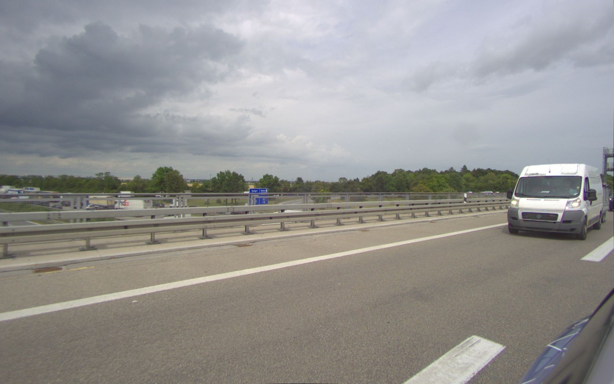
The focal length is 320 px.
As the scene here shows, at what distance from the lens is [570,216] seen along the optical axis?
31.1ft

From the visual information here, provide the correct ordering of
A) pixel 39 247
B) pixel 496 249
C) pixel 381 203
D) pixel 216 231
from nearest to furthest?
pixel 39 247
pixel 496 249
pixel 216 231
pixel 381 203

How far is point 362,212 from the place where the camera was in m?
12.5

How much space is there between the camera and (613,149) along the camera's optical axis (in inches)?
2631

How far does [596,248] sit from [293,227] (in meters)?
8.30

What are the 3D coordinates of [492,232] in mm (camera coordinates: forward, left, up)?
(11047, -6599, -1463)

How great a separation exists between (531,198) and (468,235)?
248 centimetres

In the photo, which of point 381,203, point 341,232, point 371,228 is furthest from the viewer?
point 381,203

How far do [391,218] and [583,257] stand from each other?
7.83m

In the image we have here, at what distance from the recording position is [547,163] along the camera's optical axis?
37.4ft

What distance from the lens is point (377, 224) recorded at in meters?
12.6

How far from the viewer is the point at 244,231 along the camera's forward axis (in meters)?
9.45

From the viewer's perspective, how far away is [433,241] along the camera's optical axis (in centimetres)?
905

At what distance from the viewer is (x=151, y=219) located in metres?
7.49

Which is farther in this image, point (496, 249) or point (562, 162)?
point (562, 162)

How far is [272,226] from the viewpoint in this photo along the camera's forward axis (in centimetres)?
1099

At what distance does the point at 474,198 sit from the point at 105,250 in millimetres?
19906

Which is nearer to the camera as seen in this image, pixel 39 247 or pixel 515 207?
pixel 39 247

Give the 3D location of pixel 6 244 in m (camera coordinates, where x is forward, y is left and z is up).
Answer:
(6.07, 5.66, -1.02)

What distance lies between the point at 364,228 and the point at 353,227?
0.47 m

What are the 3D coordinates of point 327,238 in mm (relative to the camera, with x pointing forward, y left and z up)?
(9262, -717, -1421)

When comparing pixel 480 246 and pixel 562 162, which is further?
pixel 562 162

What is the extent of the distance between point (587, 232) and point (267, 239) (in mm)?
11198
